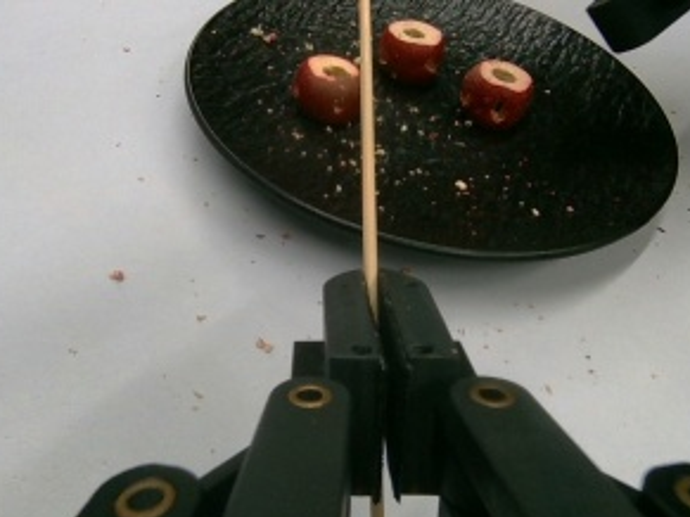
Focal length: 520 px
Query: Should the black textured plate at (541,190) go down or up in the frame in order to reach the fruit at (496,88)?
Result: up
Query: Does the fruit at (496,88) have to move left or right to be centred horizontally in the picture?
Result: left
Query: To be centred horizontally in the shot, must the black textured plate at (541,190) move to the right or to the left?
Result: left
Query: is a 6 centimeters opening between the fingers wide enough for the fruit at (496,88)?
Result: yes
